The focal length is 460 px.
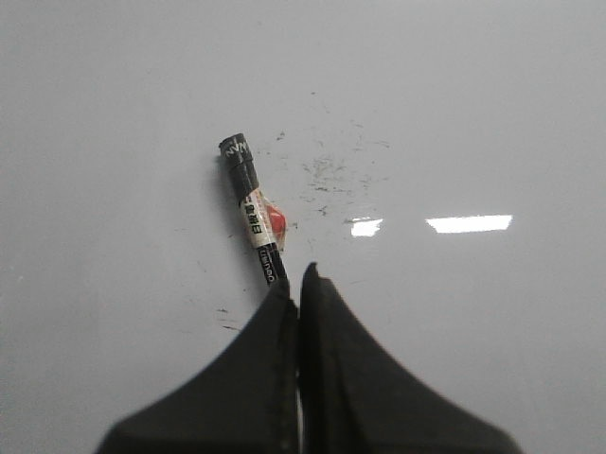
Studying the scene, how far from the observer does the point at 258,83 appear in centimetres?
35.9

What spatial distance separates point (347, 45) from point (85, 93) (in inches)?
8.09

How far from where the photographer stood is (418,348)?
0.33 metres

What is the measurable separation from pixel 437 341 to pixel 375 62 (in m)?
0.21

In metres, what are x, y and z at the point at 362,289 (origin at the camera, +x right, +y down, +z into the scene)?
(0.042, 0.061, 0.335)

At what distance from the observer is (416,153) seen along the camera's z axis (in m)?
0.35

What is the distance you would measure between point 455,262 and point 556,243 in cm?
7.3

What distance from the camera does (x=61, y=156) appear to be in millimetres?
354

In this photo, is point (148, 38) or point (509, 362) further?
point (148, 38)

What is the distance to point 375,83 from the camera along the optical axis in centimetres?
35.7

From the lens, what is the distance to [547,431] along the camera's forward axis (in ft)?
1.03

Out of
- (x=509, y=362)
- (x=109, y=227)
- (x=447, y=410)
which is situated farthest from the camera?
(x=109, y=227)

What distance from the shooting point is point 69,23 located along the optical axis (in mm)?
367

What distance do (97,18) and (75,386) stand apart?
0.908 ft

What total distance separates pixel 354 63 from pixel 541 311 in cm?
22.6

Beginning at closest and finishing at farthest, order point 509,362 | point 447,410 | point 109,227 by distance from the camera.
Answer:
1. point 447,410
2. point 509,362
3. point 109,227

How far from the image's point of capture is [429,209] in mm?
343

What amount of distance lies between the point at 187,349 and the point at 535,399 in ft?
0.79

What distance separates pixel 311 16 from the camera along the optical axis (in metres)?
0.36

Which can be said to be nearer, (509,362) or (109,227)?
(509,362)

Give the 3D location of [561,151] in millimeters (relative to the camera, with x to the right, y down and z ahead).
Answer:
(191, -40, 347)

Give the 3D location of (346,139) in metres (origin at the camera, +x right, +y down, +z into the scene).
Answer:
(0.032, -0.051, 0.352)

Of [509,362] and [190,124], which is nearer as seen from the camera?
[509,362]
